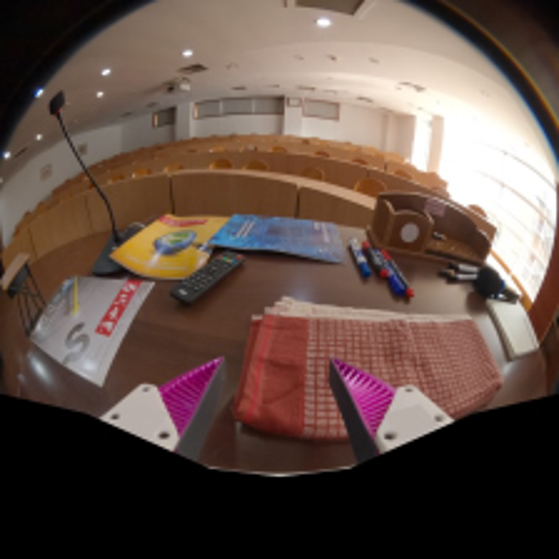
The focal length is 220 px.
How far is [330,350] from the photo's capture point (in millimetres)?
239

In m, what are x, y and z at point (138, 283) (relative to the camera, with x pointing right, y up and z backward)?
(-0.255, -0.008, -0.335)

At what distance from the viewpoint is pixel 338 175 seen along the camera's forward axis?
2583mm

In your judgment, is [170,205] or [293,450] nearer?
[293,450]

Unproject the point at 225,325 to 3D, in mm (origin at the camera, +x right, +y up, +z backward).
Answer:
(-72, -63, -282)

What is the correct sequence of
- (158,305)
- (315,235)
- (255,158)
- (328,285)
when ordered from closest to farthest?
(158,305), (328,285), (315,235), (255,158)

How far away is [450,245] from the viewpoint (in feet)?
1.57

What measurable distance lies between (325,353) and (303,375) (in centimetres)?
4.1

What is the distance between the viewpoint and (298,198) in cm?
168.5

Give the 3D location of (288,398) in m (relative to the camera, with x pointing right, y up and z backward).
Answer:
(0.008, -0.115, -0.188)

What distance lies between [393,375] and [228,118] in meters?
7.42

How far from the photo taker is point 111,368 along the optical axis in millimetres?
198

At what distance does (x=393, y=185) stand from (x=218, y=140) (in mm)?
4259

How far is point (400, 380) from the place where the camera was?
0.20 m

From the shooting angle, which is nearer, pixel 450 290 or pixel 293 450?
pixel 293 450

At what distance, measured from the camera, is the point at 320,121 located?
5247 millimetres

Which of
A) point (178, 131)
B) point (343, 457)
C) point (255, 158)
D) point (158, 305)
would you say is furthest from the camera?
point (178, 131)

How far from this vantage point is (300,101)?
15.750ft

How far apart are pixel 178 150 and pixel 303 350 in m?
5.10

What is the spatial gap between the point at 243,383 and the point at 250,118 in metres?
7.24

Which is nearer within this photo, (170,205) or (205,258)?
(205,258)

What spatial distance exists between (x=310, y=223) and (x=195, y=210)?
2.20 metres

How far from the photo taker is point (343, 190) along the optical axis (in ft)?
5.42
